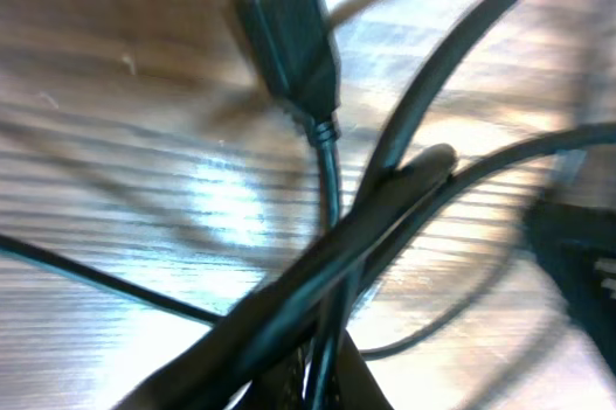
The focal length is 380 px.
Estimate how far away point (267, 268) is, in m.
0.115
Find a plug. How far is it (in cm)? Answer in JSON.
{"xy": [285, 23], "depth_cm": 7.8}
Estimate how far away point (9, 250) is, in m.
0.095
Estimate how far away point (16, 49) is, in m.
0.072
